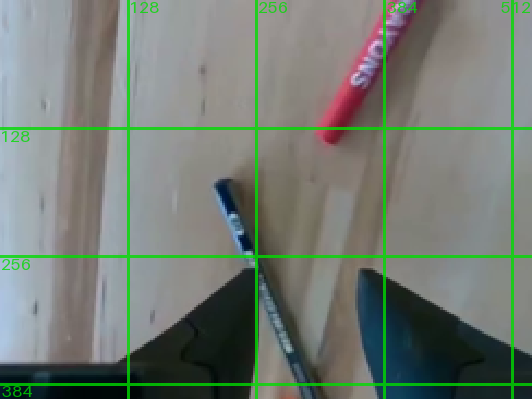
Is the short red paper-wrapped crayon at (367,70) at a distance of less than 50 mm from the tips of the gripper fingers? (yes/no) No
